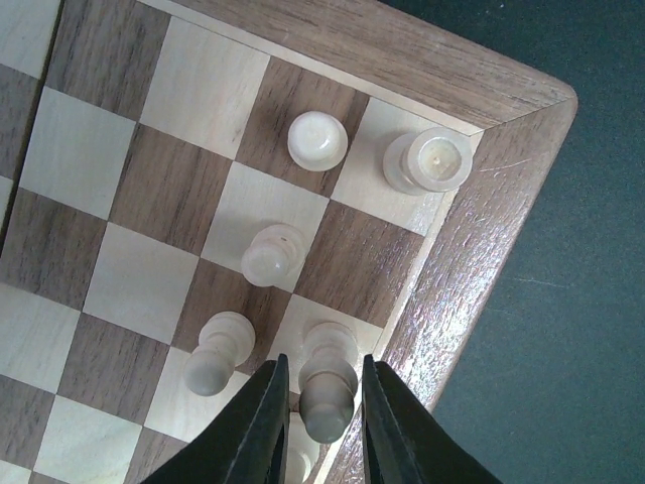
(1) How far off is the point at x=97, y=36 from whoever took this picture in centimetres? A rough figure will do. Spell it out.
Solution: eleven centimetres
(2) Could you estimate how far the point at x=324, y=123 is from the camera in centimetres? A rough figure will do. Spell it out.
Solution: eight centimetres
(3) Compared with the point at x=404, y=218, is the point at x=272, y=389 closer to the camera?
Solution: yep
